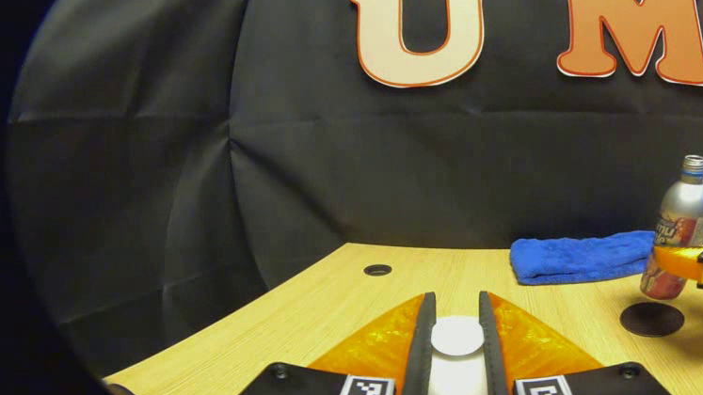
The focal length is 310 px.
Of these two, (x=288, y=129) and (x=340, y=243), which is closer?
(x=288, y=129)

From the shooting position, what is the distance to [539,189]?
1.659 ft

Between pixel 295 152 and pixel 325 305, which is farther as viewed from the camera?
pixel 295 152

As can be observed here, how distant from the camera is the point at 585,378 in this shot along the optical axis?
0.051 m

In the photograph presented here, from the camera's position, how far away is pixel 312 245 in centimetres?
78.3

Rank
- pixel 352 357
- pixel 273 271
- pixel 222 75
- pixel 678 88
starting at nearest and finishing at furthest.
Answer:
1. pixel 352 357
2. pixel 678 88
3. pixel 222 75
4. pixel 273 271

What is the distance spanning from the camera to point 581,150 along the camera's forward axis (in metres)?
0.437

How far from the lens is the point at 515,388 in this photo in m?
0.060

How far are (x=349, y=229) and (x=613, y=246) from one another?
1.947ft

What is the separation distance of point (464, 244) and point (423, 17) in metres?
0.574

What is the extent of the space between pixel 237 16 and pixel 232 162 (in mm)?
433

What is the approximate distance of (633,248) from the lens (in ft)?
1.131

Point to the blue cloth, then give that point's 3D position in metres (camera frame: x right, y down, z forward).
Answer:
(582, 256), at (0.388, 0.132, 0.405)

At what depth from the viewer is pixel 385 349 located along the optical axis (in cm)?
9.9

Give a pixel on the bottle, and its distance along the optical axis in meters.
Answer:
[681,222], 0.158 meters

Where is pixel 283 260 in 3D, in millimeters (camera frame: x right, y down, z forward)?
(-193, 193, 798)

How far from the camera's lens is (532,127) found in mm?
474

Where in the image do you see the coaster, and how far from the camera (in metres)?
(651, 318), 0.206 metres

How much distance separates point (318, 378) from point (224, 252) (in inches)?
27.28

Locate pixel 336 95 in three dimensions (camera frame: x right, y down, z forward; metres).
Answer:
(-0.045, -0.259, 0.657)

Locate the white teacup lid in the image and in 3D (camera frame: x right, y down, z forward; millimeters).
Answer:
[457,339], at (37, 65, 102)
